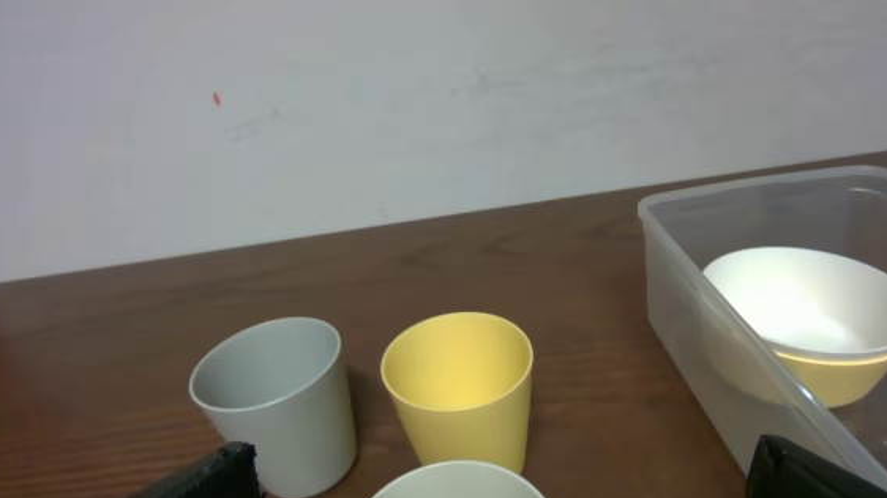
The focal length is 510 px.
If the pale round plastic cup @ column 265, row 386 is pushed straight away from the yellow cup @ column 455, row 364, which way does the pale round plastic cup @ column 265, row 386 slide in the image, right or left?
left

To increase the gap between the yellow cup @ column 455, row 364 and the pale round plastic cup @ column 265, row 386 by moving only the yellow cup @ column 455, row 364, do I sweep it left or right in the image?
right

